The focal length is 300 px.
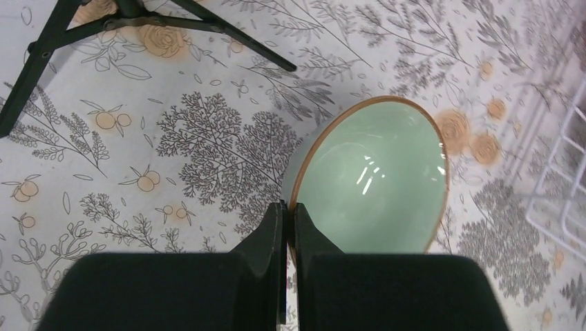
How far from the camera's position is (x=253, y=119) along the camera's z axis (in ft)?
0.70

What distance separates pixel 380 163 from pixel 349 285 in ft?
0.55

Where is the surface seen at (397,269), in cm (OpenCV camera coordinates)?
(1.2, 1.1, 3.3)

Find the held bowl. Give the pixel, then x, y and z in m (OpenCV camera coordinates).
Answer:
(373, 179), at (0.052, 0.007, 0.195)

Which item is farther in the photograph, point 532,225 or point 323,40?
point 532,225

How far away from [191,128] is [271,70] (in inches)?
2.79

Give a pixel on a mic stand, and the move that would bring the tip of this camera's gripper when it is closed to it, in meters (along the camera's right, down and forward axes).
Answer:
(245,40), offset (-0.032, -0.110, 0.060)

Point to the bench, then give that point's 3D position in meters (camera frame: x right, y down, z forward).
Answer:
[207,138], at (-0.060, -0.021, 0.207)

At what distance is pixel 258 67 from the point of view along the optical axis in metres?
0.21

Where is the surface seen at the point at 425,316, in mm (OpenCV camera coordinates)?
(13, 15, 30)

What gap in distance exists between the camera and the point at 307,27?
22.4cm

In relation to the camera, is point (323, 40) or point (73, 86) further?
point (323, 40)

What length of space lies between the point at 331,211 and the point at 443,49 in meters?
0.18

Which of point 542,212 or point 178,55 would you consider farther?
point 542,212

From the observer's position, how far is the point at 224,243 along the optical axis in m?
0.21

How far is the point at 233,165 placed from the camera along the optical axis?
21.1cm

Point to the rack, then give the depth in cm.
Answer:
(560, 186), 29.2 cm

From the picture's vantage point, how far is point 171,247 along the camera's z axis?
201 mm

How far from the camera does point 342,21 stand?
0.23 metres

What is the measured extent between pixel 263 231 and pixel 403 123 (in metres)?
0.11

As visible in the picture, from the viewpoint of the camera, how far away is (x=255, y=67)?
0.21 metres
